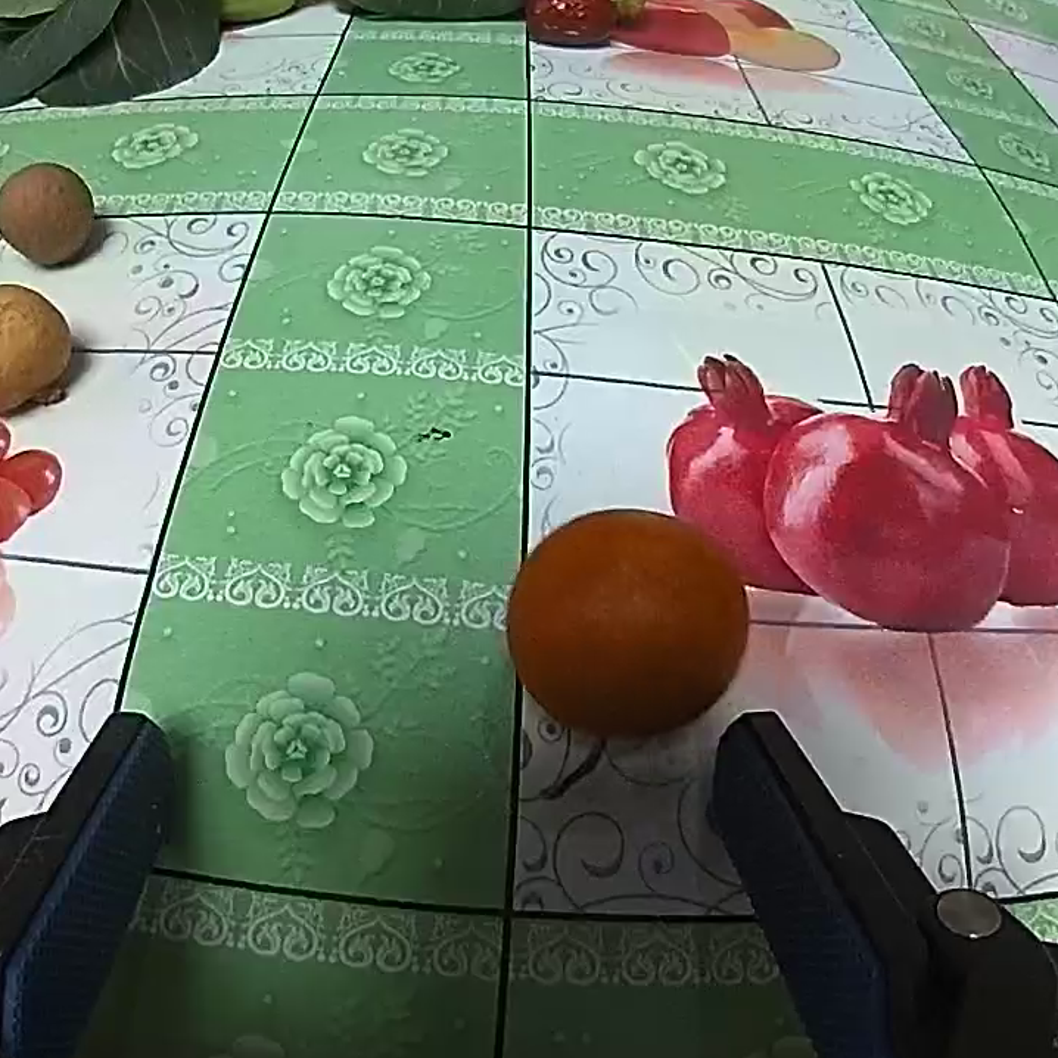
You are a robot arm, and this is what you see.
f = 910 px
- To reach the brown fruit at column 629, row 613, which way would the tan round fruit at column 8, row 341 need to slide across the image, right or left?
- right
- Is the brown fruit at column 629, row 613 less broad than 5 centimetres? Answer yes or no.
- yes
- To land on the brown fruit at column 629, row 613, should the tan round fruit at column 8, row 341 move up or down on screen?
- down
